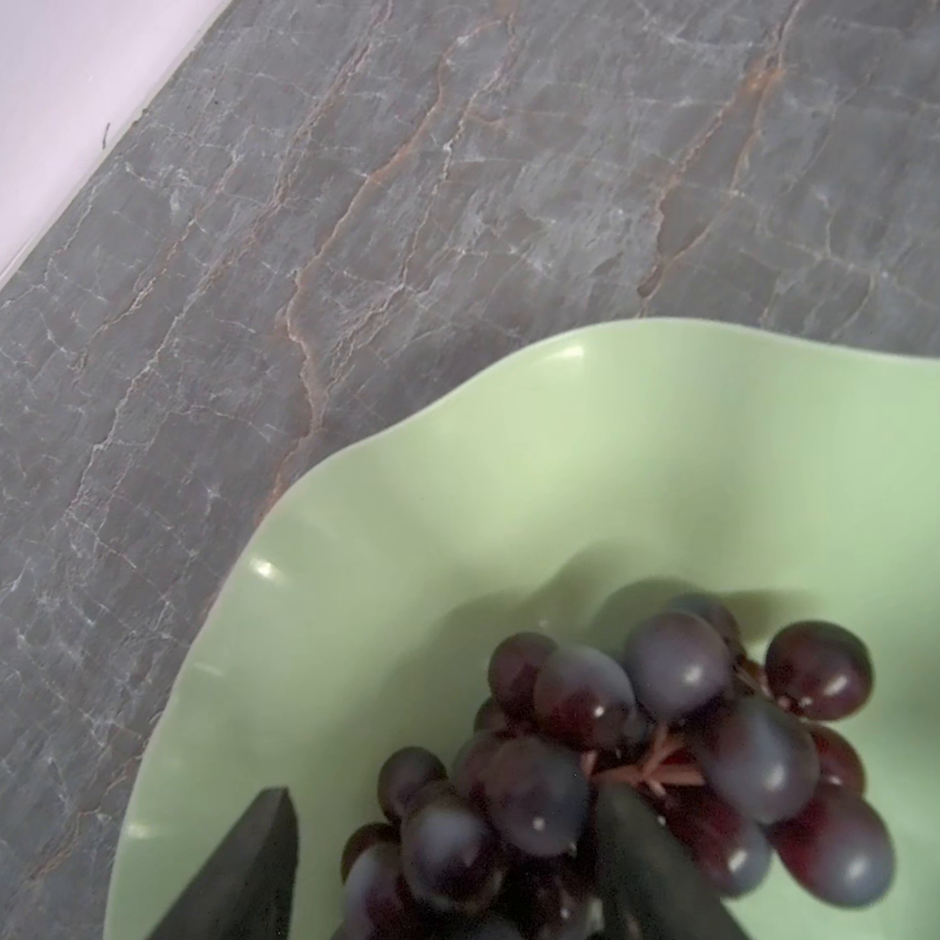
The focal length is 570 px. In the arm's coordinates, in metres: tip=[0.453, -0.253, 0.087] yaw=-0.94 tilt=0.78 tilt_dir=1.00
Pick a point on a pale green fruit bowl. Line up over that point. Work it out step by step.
Pale green fruit bowl: pixel (753, 455)
Where the gripper would land: (437, 814)
Gap right in the image ≈ 0.059 m
Gap up in the image ≈ 0.059 m
Image right, in the arm's axes = (cos(yaw), sin(yaw)) = (cos(-0.94), sin(-0.94)) = (0.590, -0.808)
Image up, in the arm's axes = (-sin(yaw), cos(yaw)) = (0.808, 0.590)
Move = gap right · image right + gap up · image up = 0.059 · (0.590, -0.808) + 0.059 · (0.808, 0.590) = (0.082, -0.013) m
Goal = tip + move = (0.453, -0.253) + (0.082, -0.013) = (0.535, -0.266) m
Length of the move = √(0.082² + (-0.013)²) = 0.083 m
Lined up before moving (within 0.02 m)? 0.083 ≥ 0.02, so no
